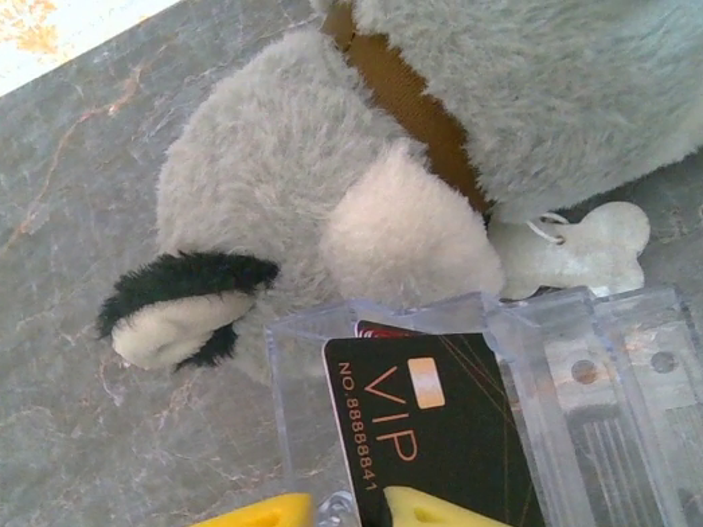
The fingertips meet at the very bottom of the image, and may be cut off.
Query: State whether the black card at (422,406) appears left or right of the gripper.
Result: Right
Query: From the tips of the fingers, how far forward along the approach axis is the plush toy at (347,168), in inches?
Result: Approximately 2.6 inches
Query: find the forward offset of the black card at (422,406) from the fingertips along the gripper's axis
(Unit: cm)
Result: Approximately 1.7 centimetres
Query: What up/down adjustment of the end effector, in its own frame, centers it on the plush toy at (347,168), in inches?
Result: Up: 1.9 inches
